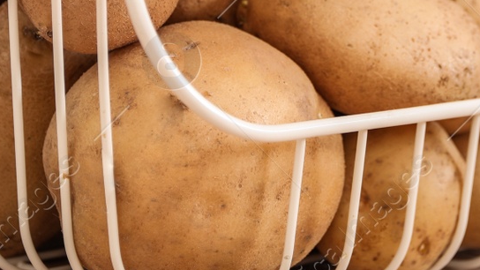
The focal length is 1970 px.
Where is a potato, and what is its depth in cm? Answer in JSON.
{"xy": [197, 167], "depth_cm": 61.4}
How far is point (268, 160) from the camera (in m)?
0.625
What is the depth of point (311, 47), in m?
0.647
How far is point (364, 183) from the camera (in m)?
0.665
